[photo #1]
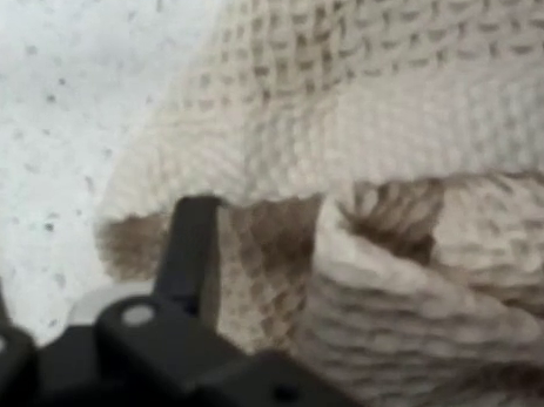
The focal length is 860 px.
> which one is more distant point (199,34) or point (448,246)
point (199,34)
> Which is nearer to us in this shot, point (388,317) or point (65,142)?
point (388,317)
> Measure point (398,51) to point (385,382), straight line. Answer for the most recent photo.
about 0.055 m
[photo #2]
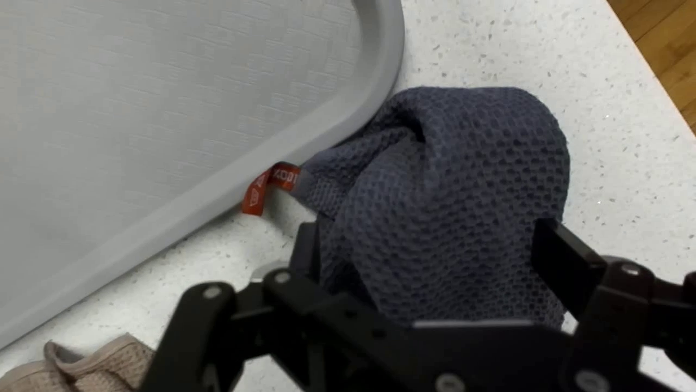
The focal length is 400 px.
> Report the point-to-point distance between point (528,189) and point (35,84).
about 0.255 m
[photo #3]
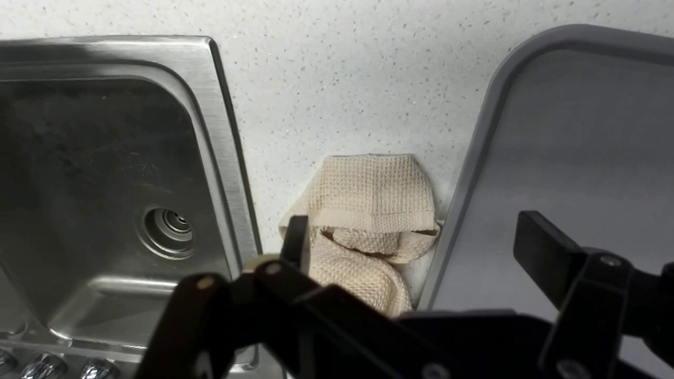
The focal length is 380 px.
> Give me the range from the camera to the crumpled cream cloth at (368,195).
about 0.366 m
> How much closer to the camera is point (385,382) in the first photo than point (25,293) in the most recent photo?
0.449 m
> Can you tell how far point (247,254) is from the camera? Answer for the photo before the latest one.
about 0.248 m
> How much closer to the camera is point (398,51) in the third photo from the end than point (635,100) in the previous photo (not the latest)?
0.085 m
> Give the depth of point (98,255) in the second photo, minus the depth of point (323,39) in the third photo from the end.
0.099 m
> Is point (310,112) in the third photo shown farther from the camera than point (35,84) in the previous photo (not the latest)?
yes
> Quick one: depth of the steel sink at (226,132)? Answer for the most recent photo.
about 0.384 m
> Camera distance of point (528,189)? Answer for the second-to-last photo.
about 0.163 m
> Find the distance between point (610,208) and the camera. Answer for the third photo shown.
about 0.360 m
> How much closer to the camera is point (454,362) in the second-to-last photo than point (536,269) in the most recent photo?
0.073 m
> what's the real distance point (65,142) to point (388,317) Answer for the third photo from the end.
about 0.082 m
